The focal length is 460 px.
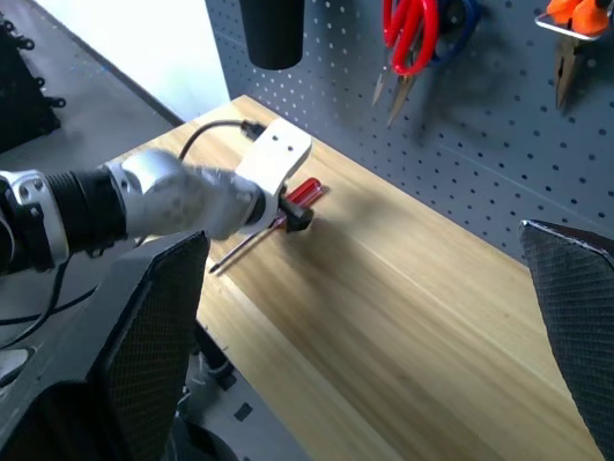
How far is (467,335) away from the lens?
1.431 ft

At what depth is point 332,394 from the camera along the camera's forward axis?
41.6 cm

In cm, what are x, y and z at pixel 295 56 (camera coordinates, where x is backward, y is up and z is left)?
(-49.2, 19.1, 1.2)

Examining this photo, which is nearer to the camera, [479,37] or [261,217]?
[479,37]

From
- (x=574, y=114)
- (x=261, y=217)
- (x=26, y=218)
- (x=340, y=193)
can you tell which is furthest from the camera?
(x=340, y=193)

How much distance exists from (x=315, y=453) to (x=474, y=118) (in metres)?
0.34

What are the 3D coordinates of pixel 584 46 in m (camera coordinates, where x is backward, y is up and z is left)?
(-0.302, 0.128, -0.193)

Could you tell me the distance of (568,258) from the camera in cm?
8.2

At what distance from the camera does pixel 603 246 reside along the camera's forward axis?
0.07 m

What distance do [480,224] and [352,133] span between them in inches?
8.63

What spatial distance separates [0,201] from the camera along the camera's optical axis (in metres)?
0.28

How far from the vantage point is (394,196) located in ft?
1.89

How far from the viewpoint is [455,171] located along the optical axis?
20.04 inches

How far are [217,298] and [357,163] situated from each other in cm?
27.6

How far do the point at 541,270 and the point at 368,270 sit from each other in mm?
415

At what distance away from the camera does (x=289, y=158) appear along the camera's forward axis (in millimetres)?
477

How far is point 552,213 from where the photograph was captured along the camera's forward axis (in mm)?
432

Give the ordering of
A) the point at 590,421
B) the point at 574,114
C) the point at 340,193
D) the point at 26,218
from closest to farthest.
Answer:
1. the point at 590,421
2. the point at 26,218
3. the point at 574,114
4. the point at 340,193

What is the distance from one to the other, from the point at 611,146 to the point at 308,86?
15.91 inches

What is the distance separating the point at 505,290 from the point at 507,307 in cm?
2.1

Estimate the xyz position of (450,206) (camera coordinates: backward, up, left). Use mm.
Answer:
(-541, 29, -172)

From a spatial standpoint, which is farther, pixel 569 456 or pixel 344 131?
pixel 344 131

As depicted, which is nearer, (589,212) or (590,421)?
(590,421)
